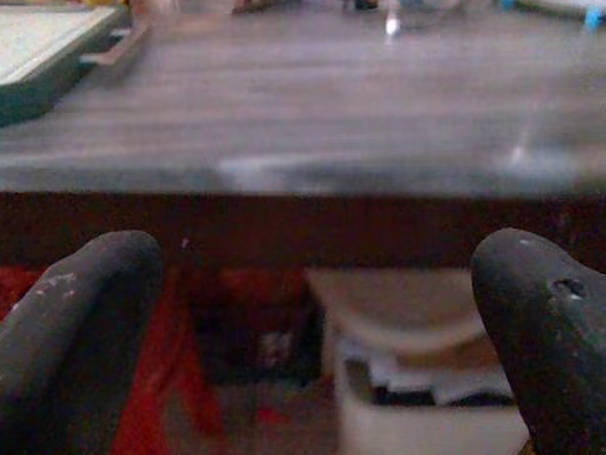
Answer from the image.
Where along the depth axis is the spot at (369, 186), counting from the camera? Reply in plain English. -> Estimated at 25.8 centimetres.
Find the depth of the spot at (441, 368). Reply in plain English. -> The camera is 70.6 centimetres from the spot at (441, 368).
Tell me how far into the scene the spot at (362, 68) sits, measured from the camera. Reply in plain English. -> That's 40.5 centimetres.
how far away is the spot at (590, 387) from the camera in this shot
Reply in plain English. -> I'd estimate 6.5 centimetres.
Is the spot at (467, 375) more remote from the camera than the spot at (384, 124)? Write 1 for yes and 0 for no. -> 1
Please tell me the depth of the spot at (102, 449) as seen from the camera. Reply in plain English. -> Around 7.4 centimetres.
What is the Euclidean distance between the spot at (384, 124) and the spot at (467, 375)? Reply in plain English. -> Somewhere around 51.2 centimetres.
